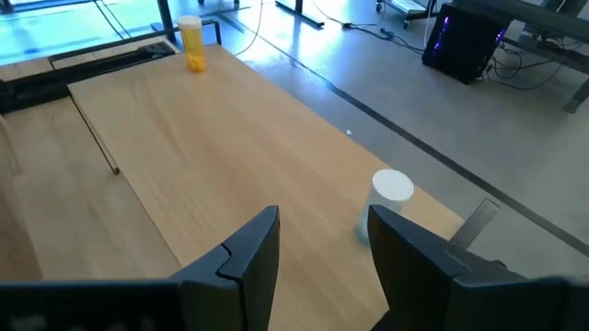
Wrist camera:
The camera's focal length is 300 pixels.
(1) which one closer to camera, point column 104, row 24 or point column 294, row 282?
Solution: point column 294, row 282
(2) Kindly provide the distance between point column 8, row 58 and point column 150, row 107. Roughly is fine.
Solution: around 273 cm
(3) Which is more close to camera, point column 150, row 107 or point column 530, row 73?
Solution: point column 150, row 107
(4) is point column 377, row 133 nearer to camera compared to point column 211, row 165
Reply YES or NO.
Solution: NO
